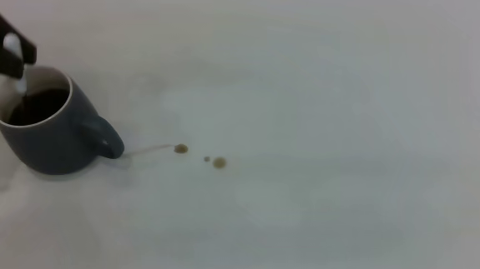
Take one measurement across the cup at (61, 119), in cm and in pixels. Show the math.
True span ≈ 9.5 cm
Endpoints: (17, 156), (87, 98)
Span in pixels = √((87 - 17)² + (156 - 98)²) = 91 px
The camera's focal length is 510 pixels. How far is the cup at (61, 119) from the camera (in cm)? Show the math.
Depth = focal length × true span / span in pixels = 510 × 9.5 / 91 = 53.2 cm
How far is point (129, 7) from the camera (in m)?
0.70
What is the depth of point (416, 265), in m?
0.50
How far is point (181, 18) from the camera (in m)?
0.69
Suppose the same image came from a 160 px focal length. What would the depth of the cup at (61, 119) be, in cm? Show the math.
Depth = focal length × true span / span in pixels = 160 × 9.5 / 91 = 16.7 cm
